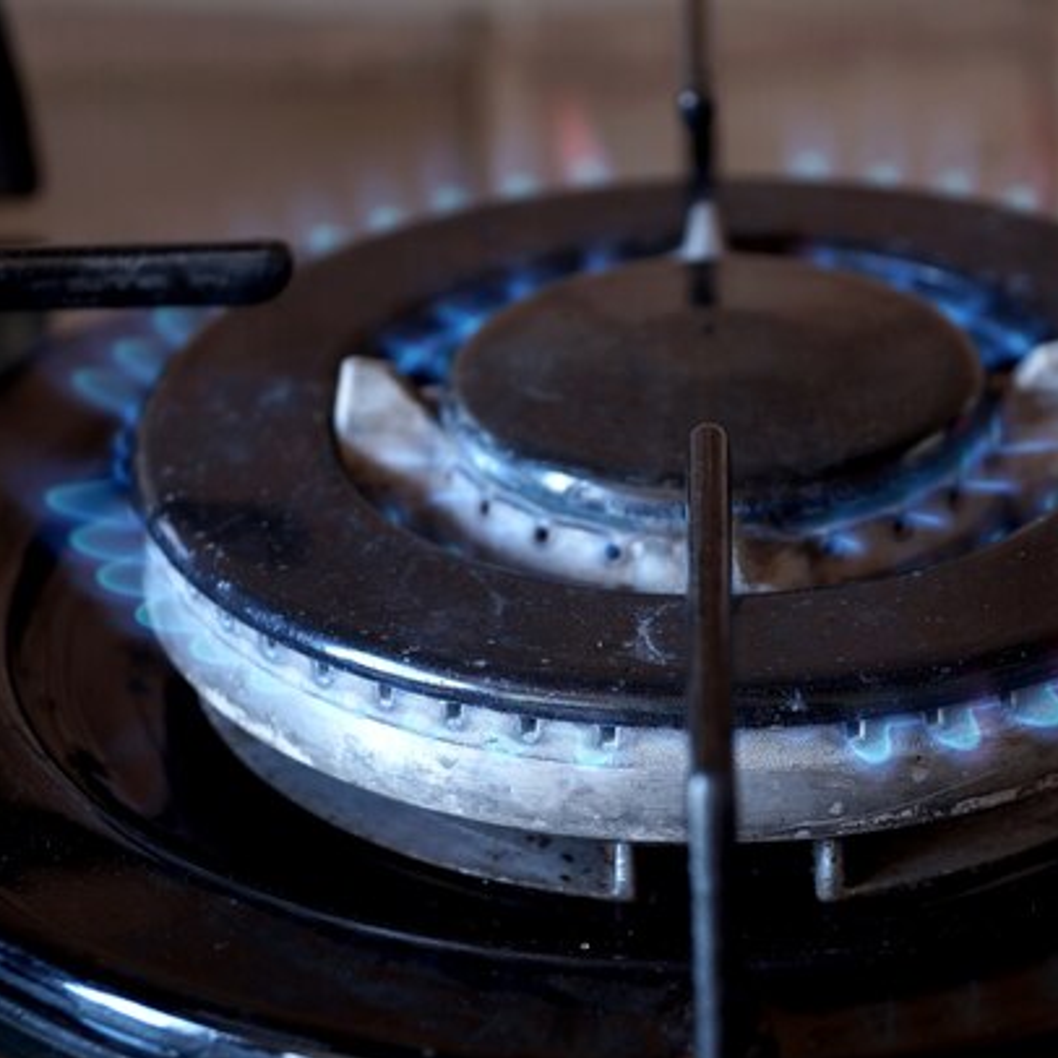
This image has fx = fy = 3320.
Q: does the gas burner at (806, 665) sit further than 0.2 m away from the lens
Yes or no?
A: Yes
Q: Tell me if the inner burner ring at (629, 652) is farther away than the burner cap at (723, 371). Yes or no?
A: No
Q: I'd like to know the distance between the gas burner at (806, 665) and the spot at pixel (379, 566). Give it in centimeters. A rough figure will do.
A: 5 cm
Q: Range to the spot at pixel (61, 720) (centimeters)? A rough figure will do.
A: 36 cm
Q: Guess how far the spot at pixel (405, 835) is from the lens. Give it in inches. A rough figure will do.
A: 13 in
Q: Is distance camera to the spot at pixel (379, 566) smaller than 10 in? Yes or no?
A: No
